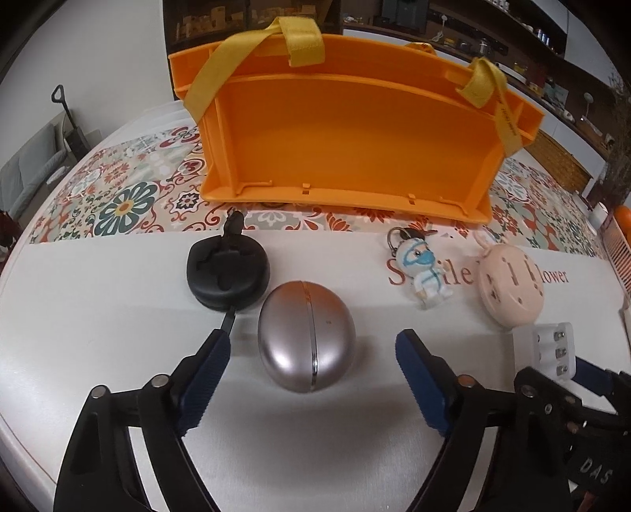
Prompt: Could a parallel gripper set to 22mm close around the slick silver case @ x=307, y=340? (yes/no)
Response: No.

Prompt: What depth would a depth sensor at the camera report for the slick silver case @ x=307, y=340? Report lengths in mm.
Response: The slick silver case @ x=307, y=340 appears at a camera distance of 114mm.

